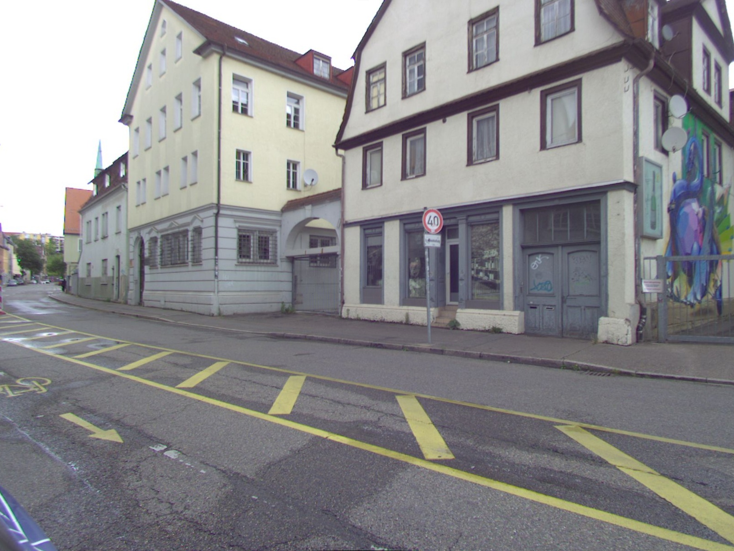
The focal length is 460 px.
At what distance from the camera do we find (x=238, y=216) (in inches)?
803

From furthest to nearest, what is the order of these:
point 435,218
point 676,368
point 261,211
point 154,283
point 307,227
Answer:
point 261,211, point 154,283, point 307,227, point 435,218, point 676,368

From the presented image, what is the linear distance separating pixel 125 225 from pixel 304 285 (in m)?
9.90

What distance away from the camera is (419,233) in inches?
547

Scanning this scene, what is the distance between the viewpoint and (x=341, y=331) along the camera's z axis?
38.9 feet

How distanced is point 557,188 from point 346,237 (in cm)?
713

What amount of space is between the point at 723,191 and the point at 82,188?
4772 centimetres

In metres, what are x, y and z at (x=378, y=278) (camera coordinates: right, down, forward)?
(0.38, 0.09, 15.01)

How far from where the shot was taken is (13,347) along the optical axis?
8.75m

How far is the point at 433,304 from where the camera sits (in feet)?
43.4

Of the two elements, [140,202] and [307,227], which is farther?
[140,202]

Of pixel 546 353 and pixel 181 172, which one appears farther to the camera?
pixel 181 172

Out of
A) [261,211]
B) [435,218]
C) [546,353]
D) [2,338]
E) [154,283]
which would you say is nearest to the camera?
[546,353]

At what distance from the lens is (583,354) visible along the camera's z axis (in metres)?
8.85

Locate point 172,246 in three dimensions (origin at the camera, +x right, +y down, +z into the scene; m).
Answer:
(-8.03, -1.17, 18.87)

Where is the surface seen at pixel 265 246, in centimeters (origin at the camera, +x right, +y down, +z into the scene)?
(-424, -118, 1919)

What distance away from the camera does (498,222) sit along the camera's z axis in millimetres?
12203

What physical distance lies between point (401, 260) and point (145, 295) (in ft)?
36.1

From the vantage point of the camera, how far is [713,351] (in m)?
8.77

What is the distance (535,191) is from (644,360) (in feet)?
15.6

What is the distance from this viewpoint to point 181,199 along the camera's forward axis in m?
19.0

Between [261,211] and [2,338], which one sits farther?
[261,211]

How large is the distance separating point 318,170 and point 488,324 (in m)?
8.51
